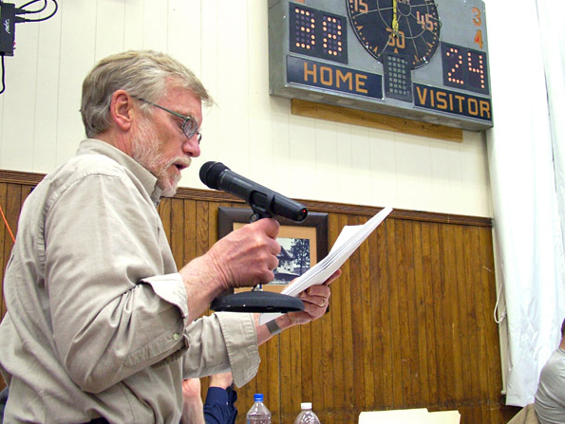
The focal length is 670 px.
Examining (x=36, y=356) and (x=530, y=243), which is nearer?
(x=36, y=356)

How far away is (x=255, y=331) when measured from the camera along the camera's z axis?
1523 millimetres

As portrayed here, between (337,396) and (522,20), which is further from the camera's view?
(522,20)

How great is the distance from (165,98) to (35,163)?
2.01 meters

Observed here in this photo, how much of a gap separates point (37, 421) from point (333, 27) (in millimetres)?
3263

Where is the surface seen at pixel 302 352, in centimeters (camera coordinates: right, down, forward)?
(11, 76, 366)

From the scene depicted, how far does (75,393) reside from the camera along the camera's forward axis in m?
1.04

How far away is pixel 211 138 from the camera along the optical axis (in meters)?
3.60

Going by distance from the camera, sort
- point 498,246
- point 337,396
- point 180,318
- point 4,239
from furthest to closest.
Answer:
point 498,246, point 337,396, point 4,239, point 180,318

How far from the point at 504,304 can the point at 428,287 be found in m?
0.60

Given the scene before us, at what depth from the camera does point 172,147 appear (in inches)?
53.4

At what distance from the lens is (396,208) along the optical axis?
415 centimetres

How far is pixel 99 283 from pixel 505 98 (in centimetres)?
402

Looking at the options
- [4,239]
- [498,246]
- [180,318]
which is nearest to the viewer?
[180,318]

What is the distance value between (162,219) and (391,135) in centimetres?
162

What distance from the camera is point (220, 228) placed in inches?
138

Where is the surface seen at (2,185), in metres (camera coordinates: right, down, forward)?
(-1.25, -0.12, 3.06)

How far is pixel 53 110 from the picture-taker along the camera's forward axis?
3238mm

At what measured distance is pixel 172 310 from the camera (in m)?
1.04

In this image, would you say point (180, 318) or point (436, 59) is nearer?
point (180, 318)

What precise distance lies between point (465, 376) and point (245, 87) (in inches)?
87.1

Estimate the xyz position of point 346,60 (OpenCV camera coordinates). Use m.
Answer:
(0.37, -0.89, 3.93)

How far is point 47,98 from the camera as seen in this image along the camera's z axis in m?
3.24
